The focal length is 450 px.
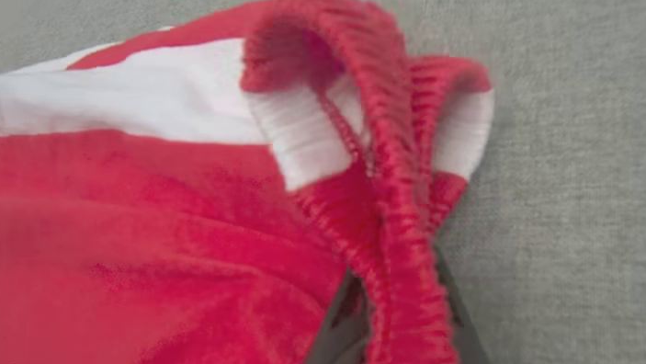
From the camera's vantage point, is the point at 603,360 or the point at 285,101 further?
the point at 285,101

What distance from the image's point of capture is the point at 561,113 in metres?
0.088

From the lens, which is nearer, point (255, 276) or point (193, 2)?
point (255, 276)

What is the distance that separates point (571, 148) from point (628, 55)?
2.5 cm

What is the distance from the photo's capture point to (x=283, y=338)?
0.299ft

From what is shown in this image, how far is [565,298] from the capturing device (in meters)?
0.071

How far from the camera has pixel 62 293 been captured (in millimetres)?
122

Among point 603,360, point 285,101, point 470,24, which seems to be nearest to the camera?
point 603,360

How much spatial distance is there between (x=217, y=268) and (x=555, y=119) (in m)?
0.079

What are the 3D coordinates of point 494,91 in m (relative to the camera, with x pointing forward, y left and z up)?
(0.099, -0.038, 0.020)

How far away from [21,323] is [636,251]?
144 millimetres

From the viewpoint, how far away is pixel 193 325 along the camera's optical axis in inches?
3.93

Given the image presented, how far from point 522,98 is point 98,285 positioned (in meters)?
0.110

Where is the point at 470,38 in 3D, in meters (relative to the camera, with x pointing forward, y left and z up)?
(0.110, -0.036, 0.036)

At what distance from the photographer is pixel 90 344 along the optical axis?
110 mm

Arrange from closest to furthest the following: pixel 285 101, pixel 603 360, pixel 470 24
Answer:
pixel 603 360
pixel 285 101
pixel 470 24

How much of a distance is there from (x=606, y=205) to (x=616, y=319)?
0.068 feet

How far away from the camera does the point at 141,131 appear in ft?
0.436

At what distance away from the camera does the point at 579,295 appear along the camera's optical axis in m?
0.070

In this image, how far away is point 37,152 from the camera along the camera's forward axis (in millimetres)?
158

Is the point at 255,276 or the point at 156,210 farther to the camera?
the point at 156,210

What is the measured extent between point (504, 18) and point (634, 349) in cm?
8.1

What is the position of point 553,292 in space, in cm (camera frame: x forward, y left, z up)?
(7.2, -4.0, -1.9)
